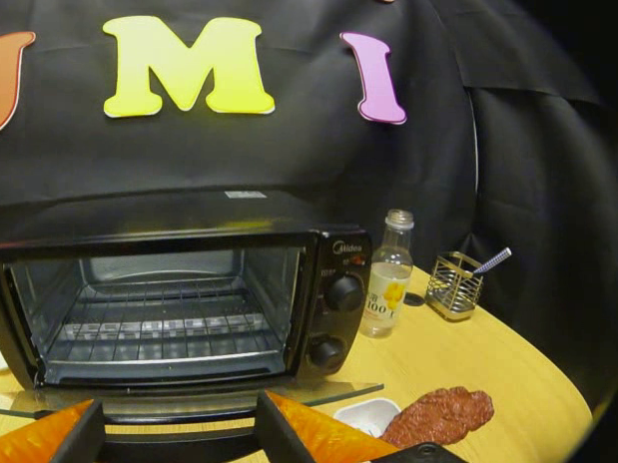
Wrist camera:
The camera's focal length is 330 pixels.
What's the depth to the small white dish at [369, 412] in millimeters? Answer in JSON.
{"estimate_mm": 237}
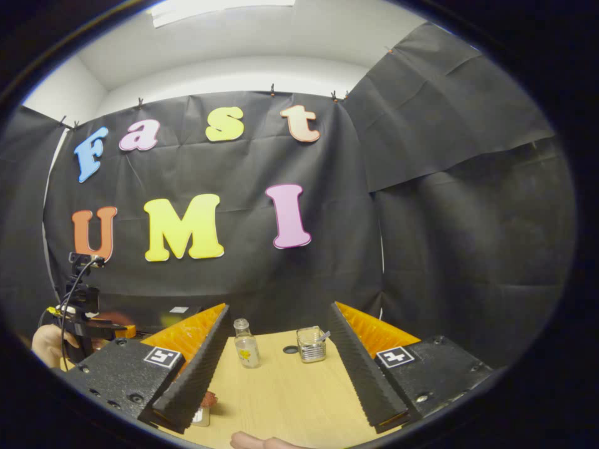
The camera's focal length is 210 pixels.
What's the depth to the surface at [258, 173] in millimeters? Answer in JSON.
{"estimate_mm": 903}
